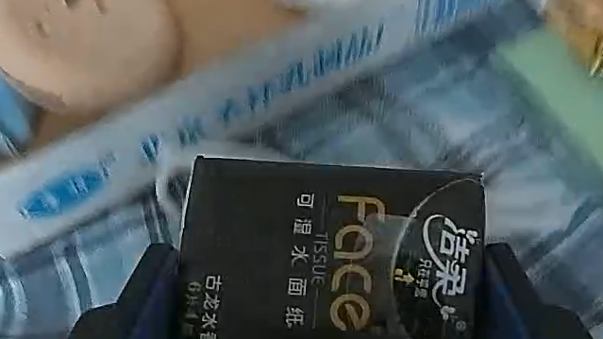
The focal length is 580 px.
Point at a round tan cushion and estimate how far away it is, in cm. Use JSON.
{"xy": [75, 25], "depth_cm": 19.8}
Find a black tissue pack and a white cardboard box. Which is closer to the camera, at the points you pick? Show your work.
Black tissue pack: pixel (316, 277), depth ≈ 10.8 cm
White cardboard box: pixel (11, 205), depth ≈ 15.5 cm
Compare the depths: 10.8 < 15.5
Closer to the camera: black tissue pack
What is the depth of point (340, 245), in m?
0.111
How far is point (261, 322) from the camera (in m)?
0.104
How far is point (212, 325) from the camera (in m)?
0.104
